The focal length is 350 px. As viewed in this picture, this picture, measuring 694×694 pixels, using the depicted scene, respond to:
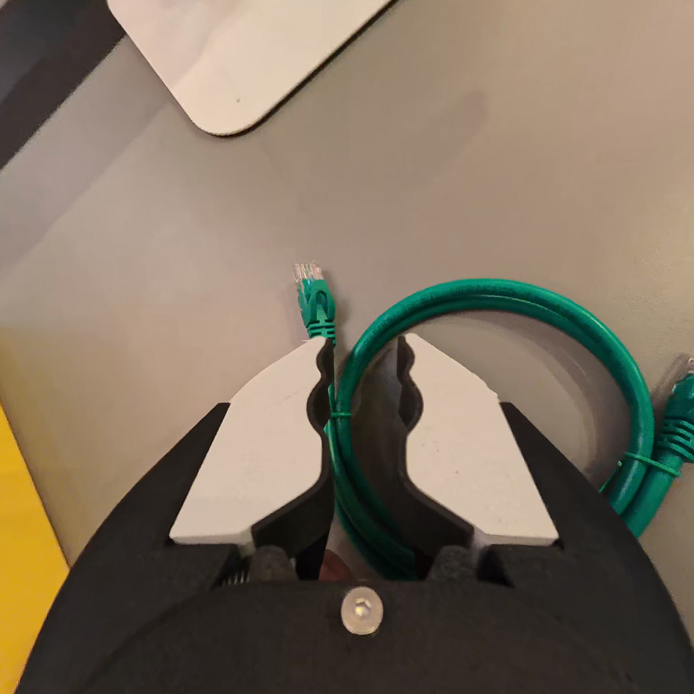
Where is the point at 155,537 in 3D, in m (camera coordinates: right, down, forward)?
(-0.034, 0.034, 0.062)

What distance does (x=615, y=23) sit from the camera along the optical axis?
149mm

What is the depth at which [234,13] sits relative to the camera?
208 millimetres

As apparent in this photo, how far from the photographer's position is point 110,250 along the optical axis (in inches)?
8.14

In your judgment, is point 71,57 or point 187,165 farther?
point 71,57

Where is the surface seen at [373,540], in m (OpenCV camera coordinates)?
(0.011, 0.073, 0.125)

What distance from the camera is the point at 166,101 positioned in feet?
0.711

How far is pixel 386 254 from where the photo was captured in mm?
158

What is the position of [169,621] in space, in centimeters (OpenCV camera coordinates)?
(-2.4, 3.8, 4.7)

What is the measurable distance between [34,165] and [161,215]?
111mm

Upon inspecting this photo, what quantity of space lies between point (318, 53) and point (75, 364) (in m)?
0.206

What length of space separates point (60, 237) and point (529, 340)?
262 mm

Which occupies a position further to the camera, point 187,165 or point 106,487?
point 187,165

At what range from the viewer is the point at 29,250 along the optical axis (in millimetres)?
226

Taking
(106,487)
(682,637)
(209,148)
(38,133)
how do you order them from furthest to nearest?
(38,133) > (209,148) > (106,487) > (682,637)

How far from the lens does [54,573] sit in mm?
164

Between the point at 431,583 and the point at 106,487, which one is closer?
the point at 431,583

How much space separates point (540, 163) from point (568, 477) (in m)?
0.134

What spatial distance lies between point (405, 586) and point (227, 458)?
46 millimetres

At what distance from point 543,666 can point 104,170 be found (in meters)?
0.283

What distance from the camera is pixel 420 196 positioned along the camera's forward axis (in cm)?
15.9

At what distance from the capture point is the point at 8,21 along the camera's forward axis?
0.277 m

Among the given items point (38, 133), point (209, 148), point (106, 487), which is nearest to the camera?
point (106, 487)
